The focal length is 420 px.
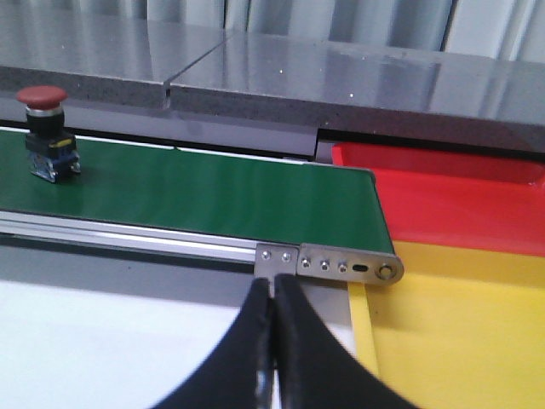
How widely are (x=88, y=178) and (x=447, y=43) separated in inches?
40.50

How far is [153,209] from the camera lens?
350mm

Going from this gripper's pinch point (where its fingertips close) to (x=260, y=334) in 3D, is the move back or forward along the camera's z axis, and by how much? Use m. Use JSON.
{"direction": "back", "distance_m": 0.034}

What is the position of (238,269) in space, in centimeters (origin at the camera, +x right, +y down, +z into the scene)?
(-3.0, 7.2, 40.0)

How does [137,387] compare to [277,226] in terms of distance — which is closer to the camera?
[137,387]

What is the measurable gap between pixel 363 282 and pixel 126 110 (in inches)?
18.01

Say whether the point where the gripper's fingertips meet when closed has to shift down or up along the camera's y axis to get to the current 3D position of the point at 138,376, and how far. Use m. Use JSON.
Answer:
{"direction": "down", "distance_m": 0.093}

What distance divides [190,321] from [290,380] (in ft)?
0.934

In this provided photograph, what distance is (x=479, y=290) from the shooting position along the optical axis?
1.298 feet

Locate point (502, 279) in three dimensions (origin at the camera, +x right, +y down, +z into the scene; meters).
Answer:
(0.224, 0.081, 0.407)

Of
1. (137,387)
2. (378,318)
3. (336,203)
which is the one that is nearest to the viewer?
(137,387)

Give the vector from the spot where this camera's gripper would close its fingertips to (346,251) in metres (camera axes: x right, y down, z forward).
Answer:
(0.055, 0.011, 0.201)

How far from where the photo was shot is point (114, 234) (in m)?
0.332

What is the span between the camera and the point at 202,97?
1.963 ft

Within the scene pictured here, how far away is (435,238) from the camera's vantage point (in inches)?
16.24

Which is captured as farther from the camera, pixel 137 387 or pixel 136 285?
pixel 136 285

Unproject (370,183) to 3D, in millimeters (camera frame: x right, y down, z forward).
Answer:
(103, -11, 428)

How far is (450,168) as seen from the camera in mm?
615

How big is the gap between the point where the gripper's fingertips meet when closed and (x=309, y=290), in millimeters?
273

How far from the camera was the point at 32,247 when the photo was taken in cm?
40.5

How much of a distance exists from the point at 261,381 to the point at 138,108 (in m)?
0.611

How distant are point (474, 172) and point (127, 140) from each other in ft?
1.725

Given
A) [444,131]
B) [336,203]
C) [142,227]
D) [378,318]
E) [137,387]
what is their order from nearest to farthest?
[137,387], [142,227], [378,318], [336,203], [444,131]

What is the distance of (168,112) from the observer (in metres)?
0.625

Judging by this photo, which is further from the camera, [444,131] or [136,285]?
[444,131]

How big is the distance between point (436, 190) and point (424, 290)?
0.758 ft

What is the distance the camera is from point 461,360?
0.321 meters
